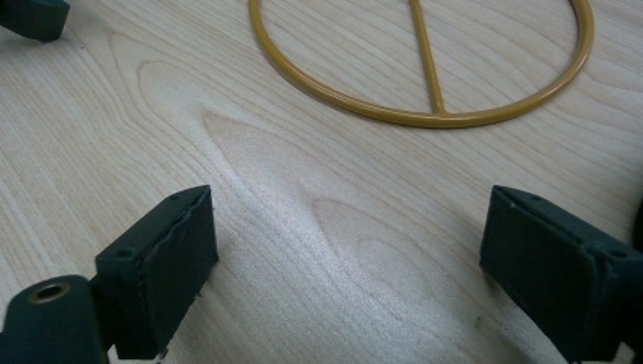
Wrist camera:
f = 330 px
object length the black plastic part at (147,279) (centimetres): 4.0
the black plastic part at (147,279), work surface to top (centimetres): 3.6
